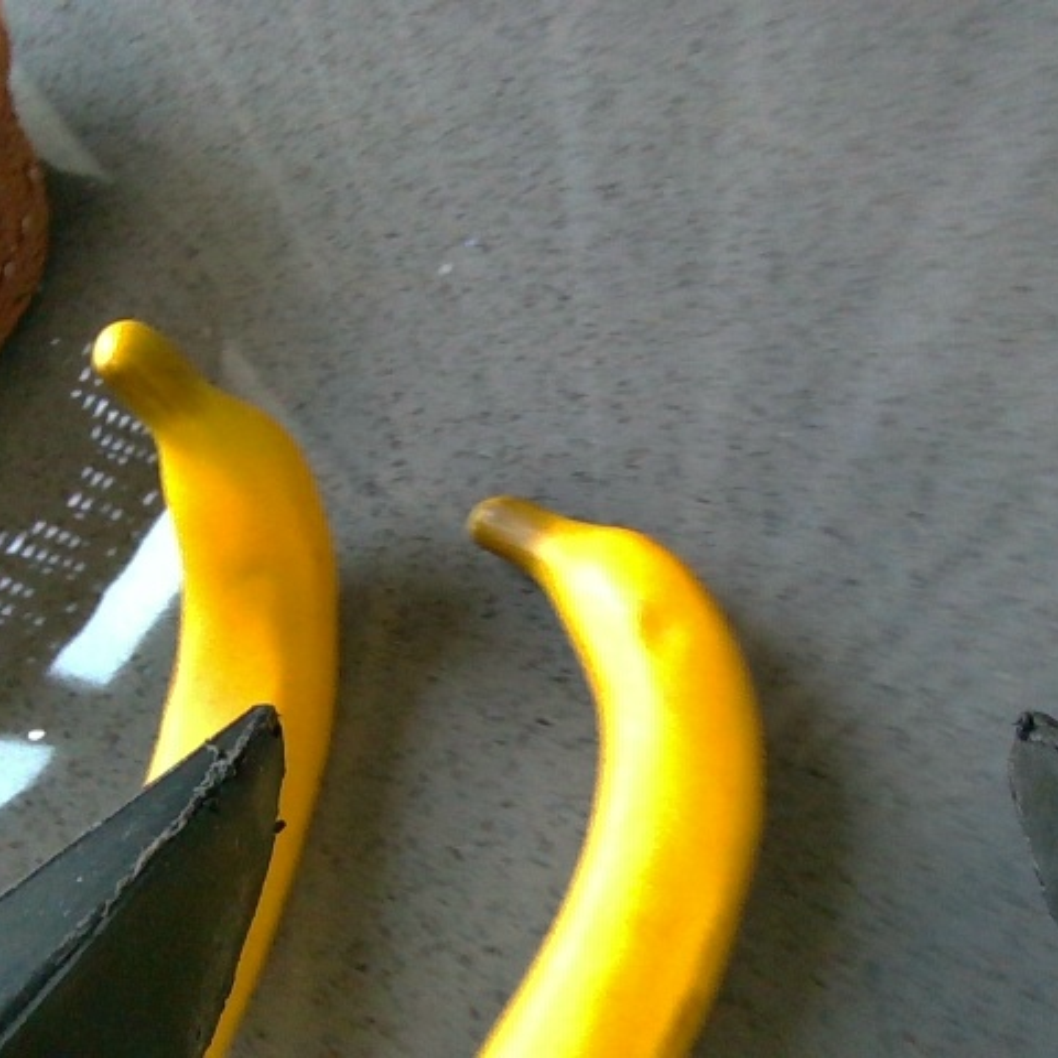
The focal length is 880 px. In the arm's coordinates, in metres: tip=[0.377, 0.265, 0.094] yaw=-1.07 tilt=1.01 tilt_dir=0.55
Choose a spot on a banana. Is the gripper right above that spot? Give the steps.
Banana: at (258, 629)
Going straight down, the gripper lands at: (642, 858)
Offset right in the image ~ -0.093 m
Offset up in the image ~ 0.053 m
Image right, in the arm's axes = (cos(yaw), sin(yaw)) = (cos(-1.07), sin(-1.07)) = (0.480, -0.877)
Image up, in the arm's axes = (-sin(yaw), cos(yaw)) = (0.877, 0.480)
Move = offset right * image right + offset up * image up = -0.093 * (0.480, -0.877) + 0.053 * (0.877, 0.480) = (0.002, 0.107) m
Goal = tip + move = (0.377, 0.265) + (0.002, 0.107) = (0.379, 0.372) m
Distance to move = sqrt(0.002**2 + 0.107**2) = 0.107 m
Lined up (within 0.02 m)? 0.107 >= 0.02, so no
